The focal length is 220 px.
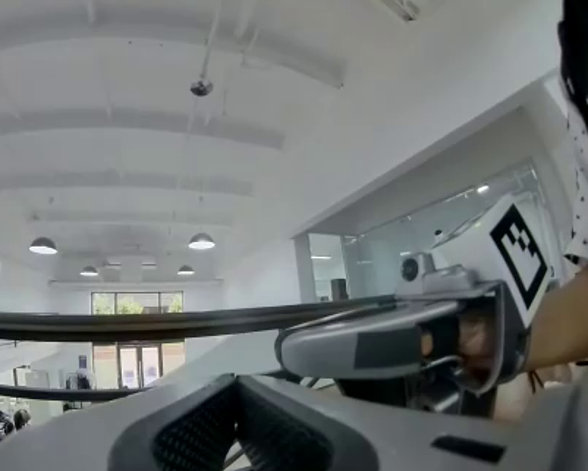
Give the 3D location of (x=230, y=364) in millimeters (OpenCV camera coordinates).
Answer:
(-543, 1211, 1795)

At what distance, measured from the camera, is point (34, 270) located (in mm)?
3494

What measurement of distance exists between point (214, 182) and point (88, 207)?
3.15 m

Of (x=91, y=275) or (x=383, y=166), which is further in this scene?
(x=91, y=275)

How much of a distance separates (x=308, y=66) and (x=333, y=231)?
10.433 feet

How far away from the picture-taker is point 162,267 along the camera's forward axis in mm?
5995

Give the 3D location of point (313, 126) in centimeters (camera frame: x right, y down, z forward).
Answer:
(34.1, -166.4, 338.7)

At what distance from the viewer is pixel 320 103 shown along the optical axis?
321.2cm

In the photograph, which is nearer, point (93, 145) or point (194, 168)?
point (93, 145)

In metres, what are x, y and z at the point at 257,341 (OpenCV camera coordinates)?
(-0.344, 1.095, 2.115)

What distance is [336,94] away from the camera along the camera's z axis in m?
2.93

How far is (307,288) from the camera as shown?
4.03 metres

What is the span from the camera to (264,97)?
3.03 m

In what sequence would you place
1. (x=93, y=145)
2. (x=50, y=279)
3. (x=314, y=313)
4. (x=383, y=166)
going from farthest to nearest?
(x=50, y=279) → (x=93, y=145) → (x=383, y=166) → (x=314, y=313)

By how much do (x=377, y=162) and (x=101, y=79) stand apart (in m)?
3.47

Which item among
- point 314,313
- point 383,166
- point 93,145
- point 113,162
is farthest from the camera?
point 113,162

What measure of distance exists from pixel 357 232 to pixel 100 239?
6.89m

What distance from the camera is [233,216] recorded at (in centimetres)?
615.8

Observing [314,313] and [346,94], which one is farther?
[346,94]

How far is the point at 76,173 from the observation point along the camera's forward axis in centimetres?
304.9

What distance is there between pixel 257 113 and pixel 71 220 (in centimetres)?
476.2

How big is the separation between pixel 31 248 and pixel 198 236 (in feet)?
10.89

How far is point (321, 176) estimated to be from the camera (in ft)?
10.59
